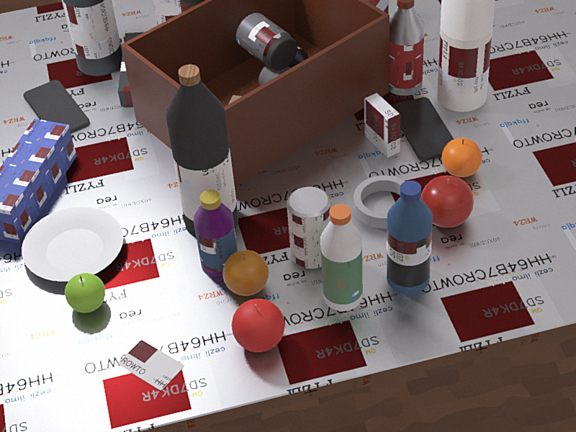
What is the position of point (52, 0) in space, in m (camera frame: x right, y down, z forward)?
(-0.745, -0.682, 3.572)

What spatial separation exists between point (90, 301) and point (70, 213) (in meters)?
0.219

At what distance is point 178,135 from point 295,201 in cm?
20.1

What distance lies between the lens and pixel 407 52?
77.65 inches

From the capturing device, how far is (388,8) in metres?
2.165

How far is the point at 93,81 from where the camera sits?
6.969 ft

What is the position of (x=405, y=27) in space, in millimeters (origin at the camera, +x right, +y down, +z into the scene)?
(203, -325, 1944)

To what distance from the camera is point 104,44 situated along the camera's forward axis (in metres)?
2.090

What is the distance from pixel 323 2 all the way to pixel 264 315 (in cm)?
69.6

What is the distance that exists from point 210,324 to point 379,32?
1.970 feet

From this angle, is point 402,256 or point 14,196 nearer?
point 402,256

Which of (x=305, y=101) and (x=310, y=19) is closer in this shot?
(x=305, y=101)

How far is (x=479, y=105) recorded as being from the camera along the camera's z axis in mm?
2003

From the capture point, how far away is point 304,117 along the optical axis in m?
1.926

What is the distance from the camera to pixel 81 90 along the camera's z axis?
2107mm

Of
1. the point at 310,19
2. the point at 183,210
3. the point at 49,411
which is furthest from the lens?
the point at 310,19

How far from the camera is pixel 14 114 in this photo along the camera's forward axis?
2070mm
